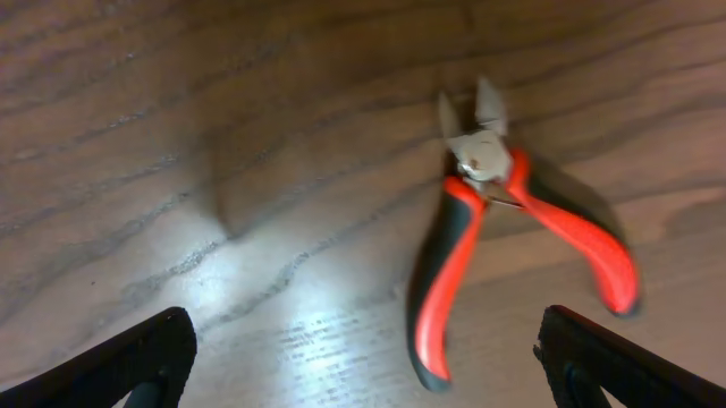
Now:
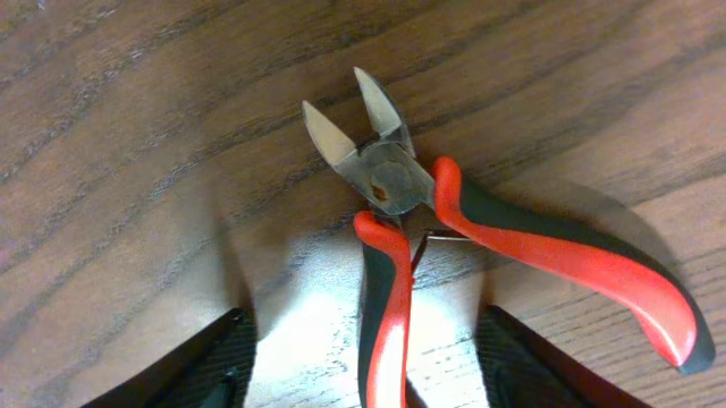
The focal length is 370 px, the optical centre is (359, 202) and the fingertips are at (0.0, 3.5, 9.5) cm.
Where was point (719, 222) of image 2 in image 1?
[657, 225]
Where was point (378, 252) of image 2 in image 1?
[461, 202]
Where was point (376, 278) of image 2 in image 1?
[453, 216]
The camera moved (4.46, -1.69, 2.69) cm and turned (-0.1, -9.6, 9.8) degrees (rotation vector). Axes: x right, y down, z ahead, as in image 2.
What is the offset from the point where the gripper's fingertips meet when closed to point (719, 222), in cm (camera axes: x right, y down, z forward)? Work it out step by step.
In image 1: (657, 225)
Lens distortion: small
Without the rotation = (657, 225) rotated by (0.1, 9.6, -9.8) degrees = (776, 162)
Shift in y = 162 - 222 = -60 px
Pixels from centre = 162 - 202 = -40 px
Depth = (focal length × move down - pixels from centre × move ahead) / shift = (370 × (-1.69) - (-40) × 2.69) / (-60) = (-625.3 - (-107.6)) / (-60) = -517.7 / (-60) = 8.6 cm
Right of the camera = (x - centre x) × depth / focal length = (719 - 359) × 8.6 / 370 = 8.4 cm
Down from the camera = (y - centre y) × depth / focal length = (222 - 202) × 8.6 / 370 = 0.5 cm
Offset = (right, down, depth) - fingertips = (8.4, 0.5, 8.6) - (0.0, 3.5, 9.5) = (8.4, -3.0, -0.9) cm
Would the fingertips close on that exact spot? no
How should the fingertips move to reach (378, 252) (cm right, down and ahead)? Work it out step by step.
In image 1: (461, 202)
Lens distortion: small
Without the rotation = (461, 202) rotated by (0.1, 9.6, -9.8) degrees = (530, 177)
Shift in x = 530 - 378 = 152 px
Pixels from centre = 530 - 359 = 171 px
Depth = (focal length × move right - pixels from centre × move ahead) / shift = (370 × 4.46 - 171 × 2.69) / 152 = (1650.2 - 459.99) / 152 = 1190.21 / 152 = 7.8 cm
Right of the camera = (x - centre x) × depth / focal length = (378 - 359) × 7.8 / 370 = 0.4 cm
Down from the camera = (y - centre y) × depth / focal length = (252 - 202) × 7.8 / 370 = 1.1 cm
Offset = (right, down, depth) - fingertips = (0.4, 1.1, 7.8) - (0.0, 3.5, 9.5) = (0.4, -2.4, -1.7) cm
Would the fingertips close on that exact spot? no
